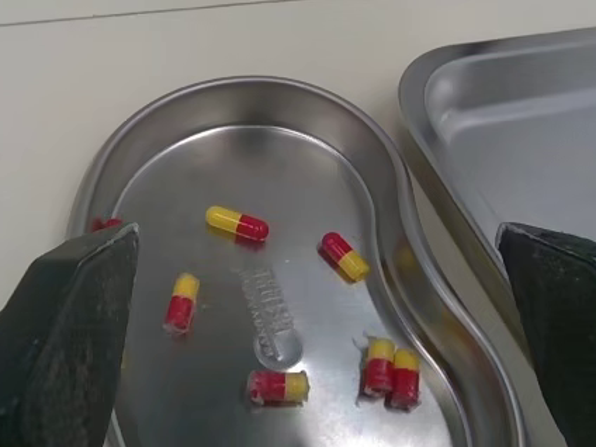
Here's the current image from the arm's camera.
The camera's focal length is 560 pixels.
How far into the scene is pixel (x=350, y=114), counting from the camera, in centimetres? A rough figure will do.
I'd say 21 cm.
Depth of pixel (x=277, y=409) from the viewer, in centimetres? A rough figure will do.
The camera is 16 cm from pixel (x=277, y=409).
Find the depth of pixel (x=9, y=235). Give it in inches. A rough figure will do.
7 in from the camera.
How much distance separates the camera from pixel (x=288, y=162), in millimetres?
It's roughly 215 mm from the lens.
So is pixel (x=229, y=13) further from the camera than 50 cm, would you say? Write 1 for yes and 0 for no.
0
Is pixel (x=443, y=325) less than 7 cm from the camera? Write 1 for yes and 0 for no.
0
